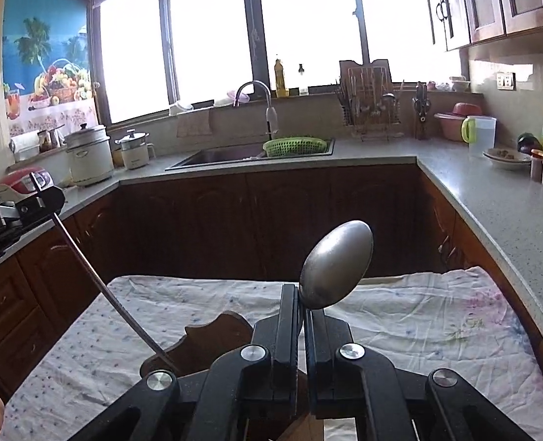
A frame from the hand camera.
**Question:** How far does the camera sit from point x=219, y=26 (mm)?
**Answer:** 1552 mm.

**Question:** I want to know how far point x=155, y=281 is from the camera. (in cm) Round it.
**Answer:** 58 cm.

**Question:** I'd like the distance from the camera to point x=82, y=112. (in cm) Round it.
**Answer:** 173 cm.

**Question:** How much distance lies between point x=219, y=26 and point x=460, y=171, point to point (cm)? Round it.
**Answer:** 157 cm.

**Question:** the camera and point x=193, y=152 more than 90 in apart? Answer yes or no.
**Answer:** No.

